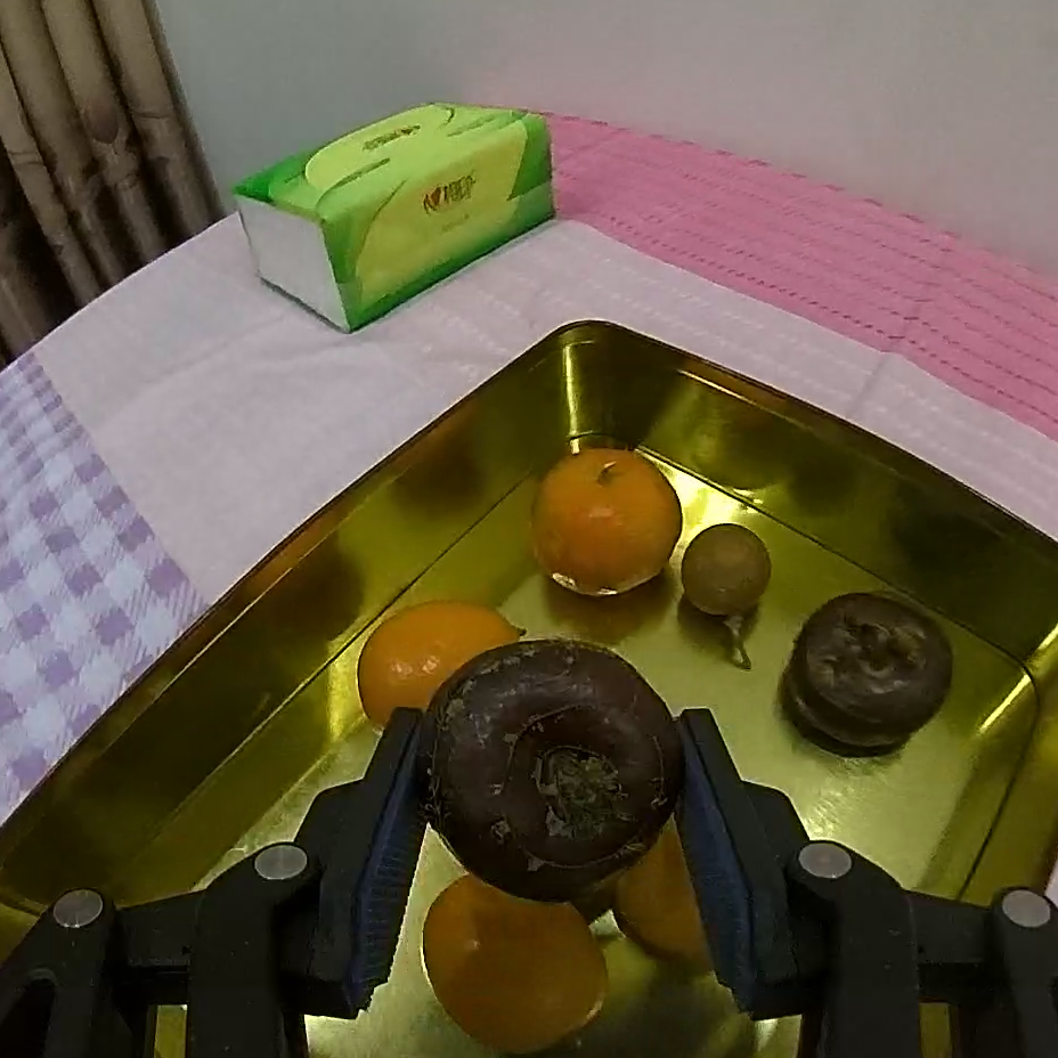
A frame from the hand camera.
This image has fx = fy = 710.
When the dark brown fruit at (551,743) is moved over to the large orange at (417,646), does it end up farther from the camera or closer to it? Format: JSON
=> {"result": "farther"}
Would the dark brown fruit at (551,743) be too wide to fit between fingers spread 0.07 m apart? Format: JSON
=> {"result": false}
